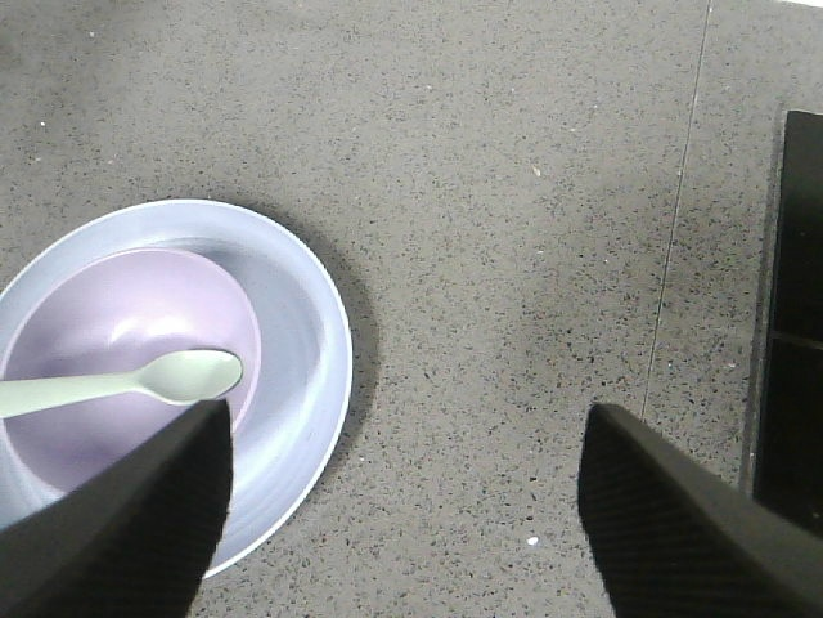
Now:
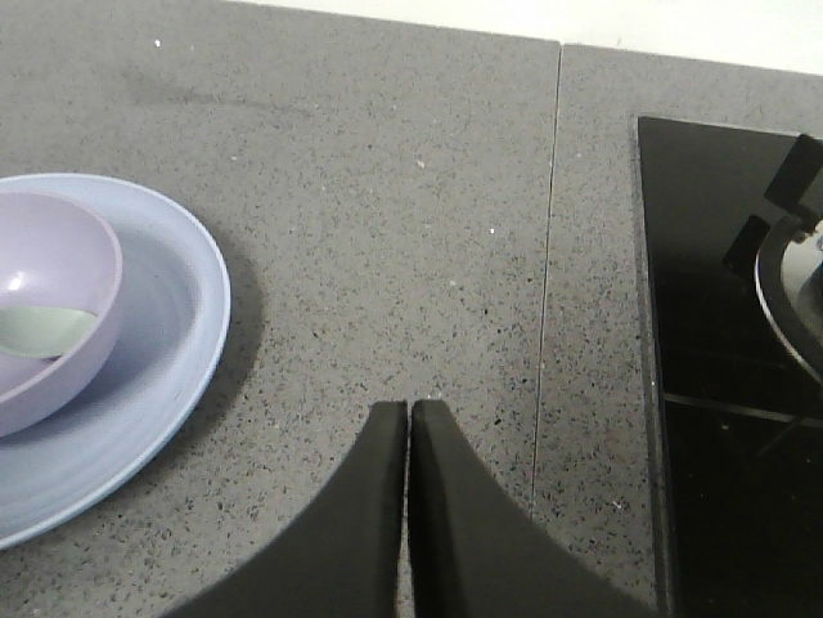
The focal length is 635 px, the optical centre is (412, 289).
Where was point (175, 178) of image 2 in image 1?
[294, 183]
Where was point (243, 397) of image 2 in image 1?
[364, 437]
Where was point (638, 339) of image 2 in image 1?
[744, 402]
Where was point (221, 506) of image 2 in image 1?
[349, 542]
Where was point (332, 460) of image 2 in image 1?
[441, 508]
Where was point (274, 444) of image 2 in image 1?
[391, 487]
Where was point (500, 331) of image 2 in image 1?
[605, 384]
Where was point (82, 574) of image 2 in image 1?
[243, 591]
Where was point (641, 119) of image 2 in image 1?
[791, 112]
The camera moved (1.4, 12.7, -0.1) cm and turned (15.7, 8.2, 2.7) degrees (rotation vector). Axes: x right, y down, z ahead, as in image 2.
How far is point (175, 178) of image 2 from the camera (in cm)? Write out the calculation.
Same point in image 1: (294, 183)
Lens distortion: small
With the camera's turn undone = (294, 183) rotated by (-15.7, -8.2, -2.7) degrees = (196, 366)
Parallax in y = 366 - 178 = 188 px
Pixels from centre = 366 - 289 = 77 px
Depth = (focal length × move down - pixels from centre × move ahead) / parallax = (635 × 12.7 - 77 × (-0.1)) / 188 = (8064.5 - (-7.7)) / 188 = 8072.2 / 188 = 42.9 cm
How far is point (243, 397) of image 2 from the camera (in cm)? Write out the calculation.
Same point in image 1: (364, 437)
Lens distortion: small
With the camera's turn undone = (364, 437) rotated by (-15.7, -8.2, -2.7) degrees = (272, 649)
Parallax in y = 649 - 397 = 252 px
Pixels from centre = 649 - 289 = 360 px
Depth = (focal length × move down - pixels from centre × move ahead) / parallax = (635 × 12.7 - 360 × (-0.1)) / 252 = (8064.5 - (-36)) / 252 = 8100.5 / 252 = 32.1 cm
